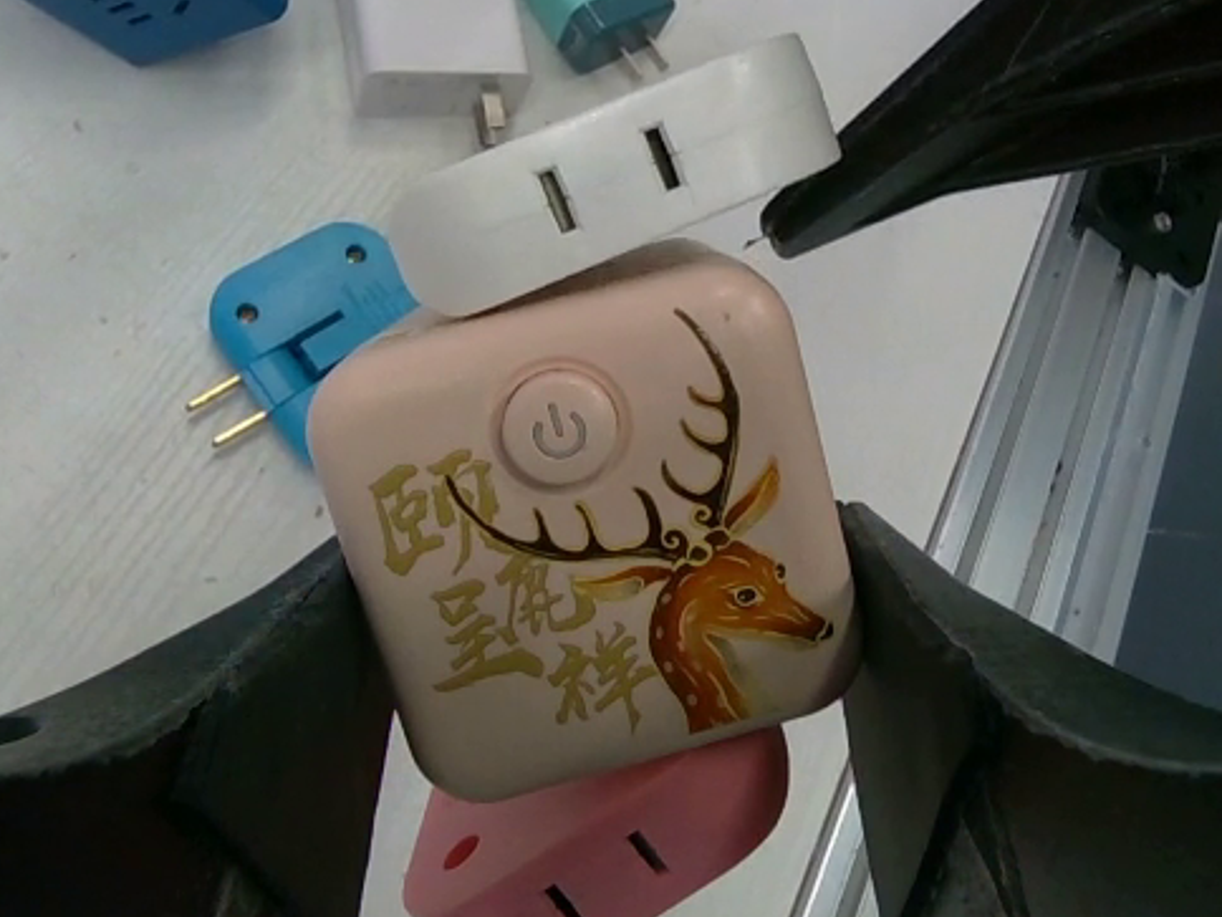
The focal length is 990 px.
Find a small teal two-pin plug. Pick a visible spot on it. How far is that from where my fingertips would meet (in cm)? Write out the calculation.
Where the fingertips would meet: at (628, 514), depth ≈ 14.8 cm
Small teal two-pin plug: at (294, 311), depth ≈ 28.0 cm
Forward = object depth - fingertip depth = 28.0 - 14.8 = 13.2 cm
Right of the fingertips ≈ -10.3 cm
Down from the fingertips ≈ -3.6 cm
Straight-line distance = √(forward² + right² + down²) = √(13.2² + (-10.3)² + (-3.6)²) = 17.1 cm
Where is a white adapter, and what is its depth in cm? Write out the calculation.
Pixel: (619, 178)
Edge pixels: (399, 266), (822, 94)
Size in the image = √((822 - 399)² + (266 - 94)²) = 457 px
True size ≈ 5.3 cm
Distance = focal length × true size / size in the image = 990 × 5.3 / 457 = 11.5 cm
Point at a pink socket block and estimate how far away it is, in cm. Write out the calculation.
Pixel: (569, 867)
Edge pixels: (405, 891), (775, 821)
Size in the image = √((775 - 405)² + (891 - 821)²) = 377 px
True size ≈ 4.9 cm
Distance = focal length × true size / size in the image = 990 × 4.9 / 377 = 12.9 cm
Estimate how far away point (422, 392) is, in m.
0.107
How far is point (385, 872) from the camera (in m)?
0.262
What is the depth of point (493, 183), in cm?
10.8
